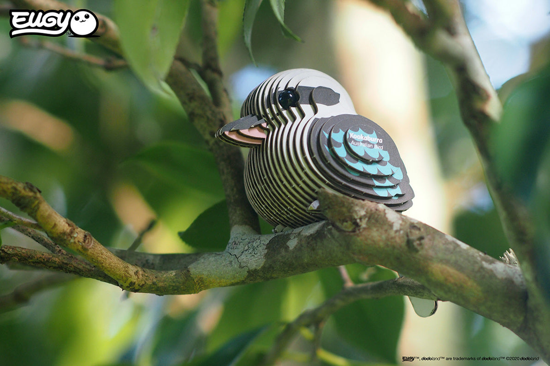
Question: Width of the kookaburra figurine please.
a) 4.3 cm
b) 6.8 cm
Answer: a

